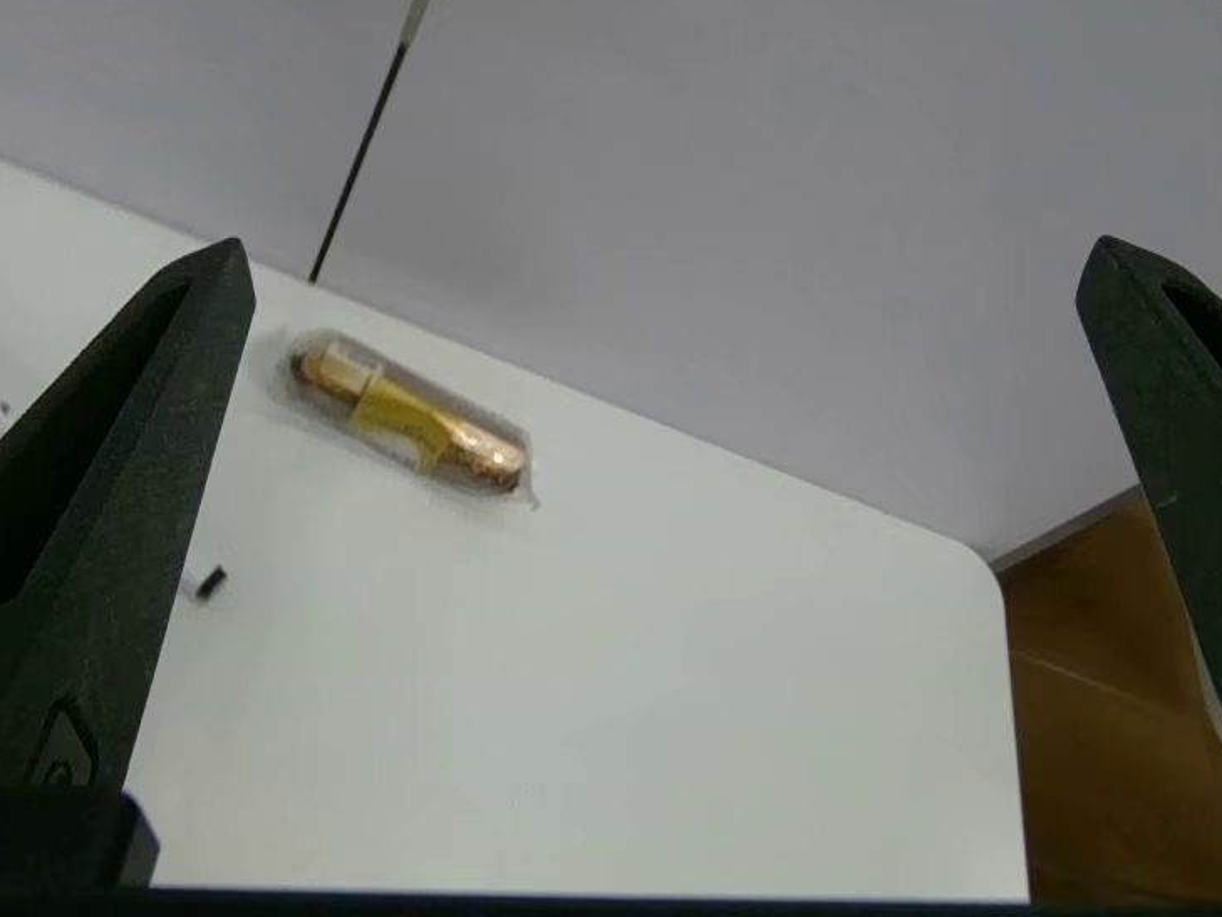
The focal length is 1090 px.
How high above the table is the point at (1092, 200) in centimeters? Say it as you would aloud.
Twenty-four centimetres.
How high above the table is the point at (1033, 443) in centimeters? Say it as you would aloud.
Ten centimetres.
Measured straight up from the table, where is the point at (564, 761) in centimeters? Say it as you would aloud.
Zero centimetres.
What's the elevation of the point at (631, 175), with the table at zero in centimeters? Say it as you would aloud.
Fifteen centimetres.
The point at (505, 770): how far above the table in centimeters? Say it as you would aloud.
Zero centimetres.
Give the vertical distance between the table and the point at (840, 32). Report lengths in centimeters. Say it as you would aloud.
Twenty-five centimetres.
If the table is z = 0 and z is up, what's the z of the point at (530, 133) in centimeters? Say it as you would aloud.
Fifteen centimetres.
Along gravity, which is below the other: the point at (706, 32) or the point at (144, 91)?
The point at (144, 91).
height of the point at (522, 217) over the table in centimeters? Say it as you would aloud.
Eleven centimetres.
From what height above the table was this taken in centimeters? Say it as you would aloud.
Forty-four centimetres.
